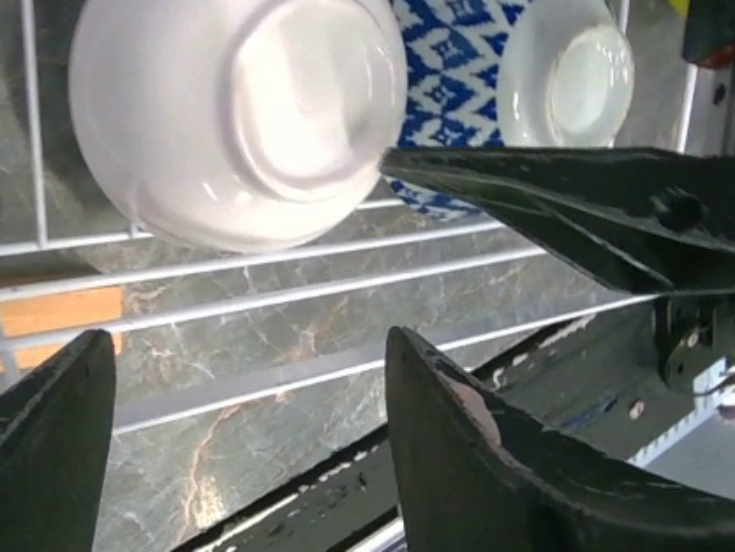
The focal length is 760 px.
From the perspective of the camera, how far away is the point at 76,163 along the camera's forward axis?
9.88 inches

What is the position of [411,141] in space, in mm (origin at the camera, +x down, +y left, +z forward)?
(-49, -15, 282)

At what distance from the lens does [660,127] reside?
17.79 inches

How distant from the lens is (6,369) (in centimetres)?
23.2

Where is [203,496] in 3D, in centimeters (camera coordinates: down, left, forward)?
(9.3, 7.0, 31.8)

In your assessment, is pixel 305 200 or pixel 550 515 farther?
pixel 305 200

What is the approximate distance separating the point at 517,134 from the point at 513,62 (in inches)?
0.98

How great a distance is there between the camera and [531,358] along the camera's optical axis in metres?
0.428

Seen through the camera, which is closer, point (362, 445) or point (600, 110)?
point (600, 110)

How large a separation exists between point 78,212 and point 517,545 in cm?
21.7

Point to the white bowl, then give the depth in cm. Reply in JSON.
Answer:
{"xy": [238, 78], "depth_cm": 19.5}

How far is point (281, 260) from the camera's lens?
309 millimetres

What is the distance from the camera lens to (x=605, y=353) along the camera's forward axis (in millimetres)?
466

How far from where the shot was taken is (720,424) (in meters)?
0.569

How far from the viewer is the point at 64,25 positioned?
9.33 inches

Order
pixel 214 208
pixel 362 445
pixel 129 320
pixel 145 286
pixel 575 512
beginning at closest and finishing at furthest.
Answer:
pixel 575 512 → pixel 214 208 → pixel 129 320 → pixel 145 286 → pixel 362 445

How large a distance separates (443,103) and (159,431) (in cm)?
16.6

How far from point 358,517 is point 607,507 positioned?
0.321 metres
